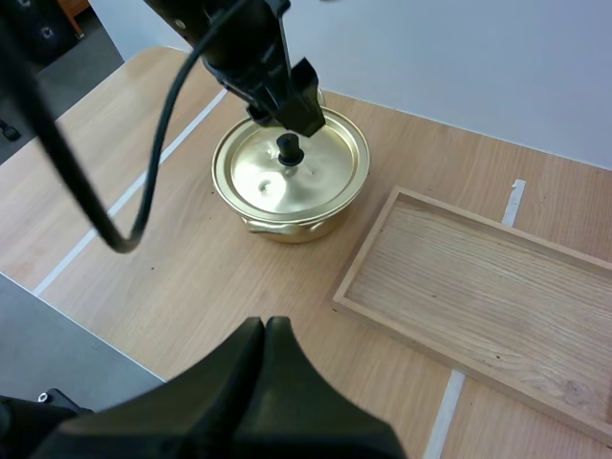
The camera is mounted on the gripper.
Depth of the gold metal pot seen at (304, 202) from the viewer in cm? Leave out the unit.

37.2

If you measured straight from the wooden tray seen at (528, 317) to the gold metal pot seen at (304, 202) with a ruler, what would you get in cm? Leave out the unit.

24.3

